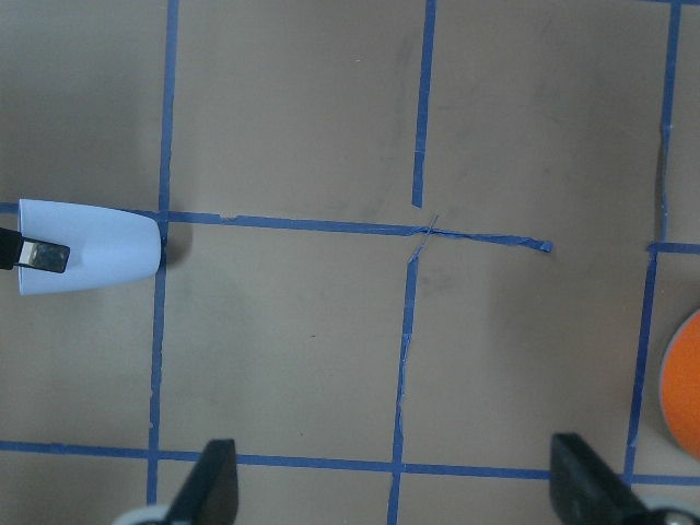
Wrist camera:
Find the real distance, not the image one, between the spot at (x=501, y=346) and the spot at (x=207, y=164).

about 13.3 inches

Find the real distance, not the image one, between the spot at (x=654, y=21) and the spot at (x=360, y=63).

about 11.2 inches

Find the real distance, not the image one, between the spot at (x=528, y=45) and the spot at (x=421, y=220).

about 7.6 inches

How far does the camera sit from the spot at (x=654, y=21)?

about 19.0 inches

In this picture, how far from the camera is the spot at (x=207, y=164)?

about 19.2 inches

